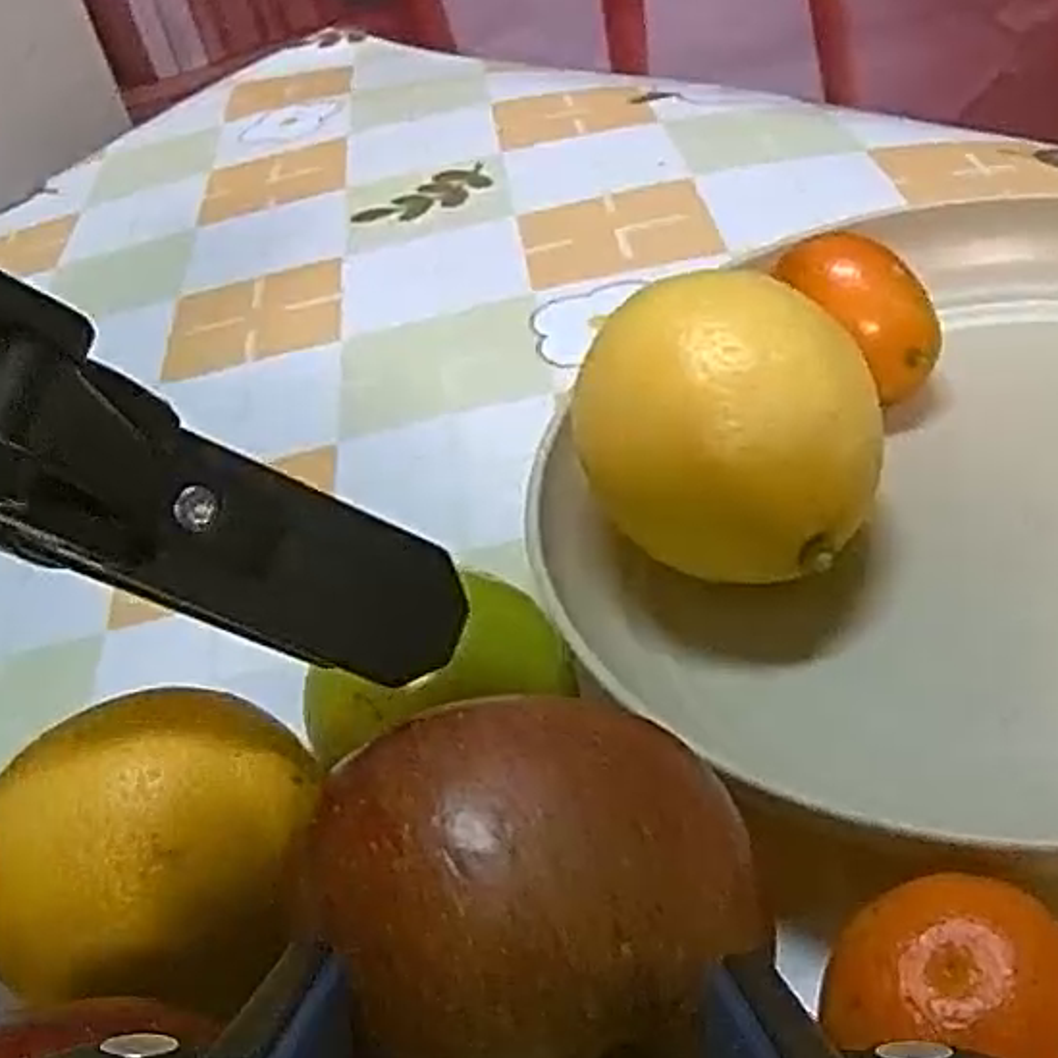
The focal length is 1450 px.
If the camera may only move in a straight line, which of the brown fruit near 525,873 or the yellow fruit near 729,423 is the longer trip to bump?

the yellow fruit

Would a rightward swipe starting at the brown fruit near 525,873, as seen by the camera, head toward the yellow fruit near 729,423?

yes

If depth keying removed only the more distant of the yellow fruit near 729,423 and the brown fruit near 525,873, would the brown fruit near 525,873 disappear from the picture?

no

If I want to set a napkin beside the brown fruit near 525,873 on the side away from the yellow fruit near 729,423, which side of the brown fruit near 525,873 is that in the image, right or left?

left

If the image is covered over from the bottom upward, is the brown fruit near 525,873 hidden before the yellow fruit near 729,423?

yes

